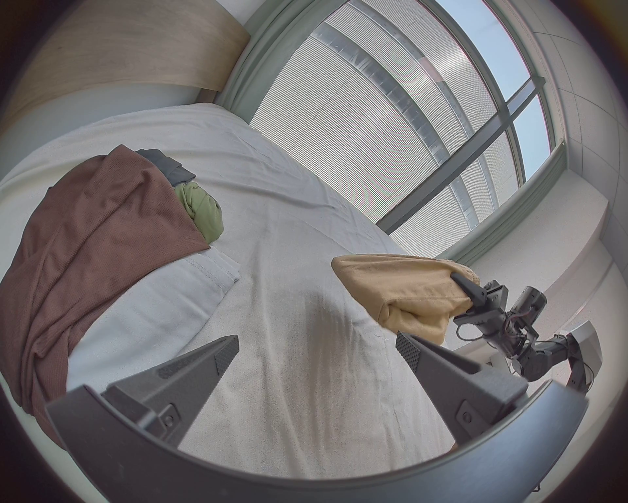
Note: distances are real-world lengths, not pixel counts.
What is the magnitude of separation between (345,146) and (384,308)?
3.917 feet

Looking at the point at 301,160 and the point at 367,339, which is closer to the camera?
the point at 367,339

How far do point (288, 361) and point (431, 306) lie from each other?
223 millimetres

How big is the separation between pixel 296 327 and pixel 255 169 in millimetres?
517

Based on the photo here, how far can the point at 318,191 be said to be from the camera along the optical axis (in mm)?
858

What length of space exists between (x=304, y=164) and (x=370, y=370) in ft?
3.949

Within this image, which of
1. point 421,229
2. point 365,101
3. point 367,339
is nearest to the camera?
point 367,339

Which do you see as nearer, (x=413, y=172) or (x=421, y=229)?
(x=413, y=172)

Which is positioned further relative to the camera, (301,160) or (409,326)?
(301,160)

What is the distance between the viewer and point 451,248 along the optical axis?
1.452m

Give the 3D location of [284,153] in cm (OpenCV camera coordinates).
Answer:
(-17.4, -58.6, 91.2)

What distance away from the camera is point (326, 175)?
1177 millimetres

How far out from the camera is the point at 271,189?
529 mm

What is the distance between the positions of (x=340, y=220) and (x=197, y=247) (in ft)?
2.154

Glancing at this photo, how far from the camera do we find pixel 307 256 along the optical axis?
1.454 ft

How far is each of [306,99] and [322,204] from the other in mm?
762

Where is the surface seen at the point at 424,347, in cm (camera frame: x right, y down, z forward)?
(5.5, 4.7, 6.8)

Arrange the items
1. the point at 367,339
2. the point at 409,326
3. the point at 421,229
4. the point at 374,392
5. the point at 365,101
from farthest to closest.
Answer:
the point at 421,229, the point at 365,101, the point at 367,339, the point at 374,392, the point at 409,326

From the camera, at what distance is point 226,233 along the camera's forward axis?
1.038ft

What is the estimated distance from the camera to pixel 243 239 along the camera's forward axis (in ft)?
1.109

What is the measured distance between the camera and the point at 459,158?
3.242 feet

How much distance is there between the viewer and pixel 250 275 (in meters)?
0.298

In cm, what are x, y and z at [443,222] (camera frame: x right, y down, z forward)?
(121.9, -27.7, 134.2)
